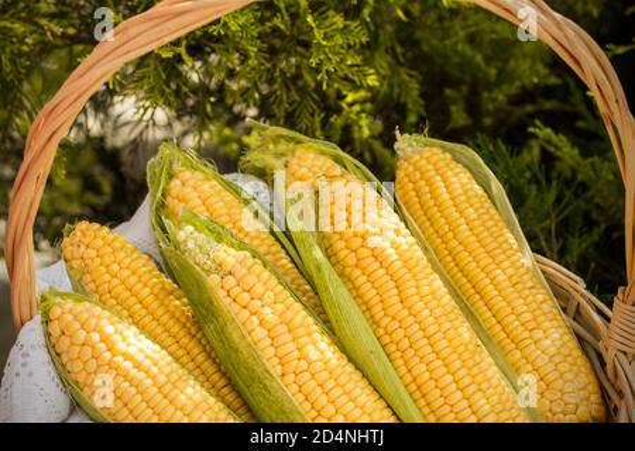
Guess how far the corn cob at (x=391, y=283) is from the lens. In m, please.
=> 0.652 m
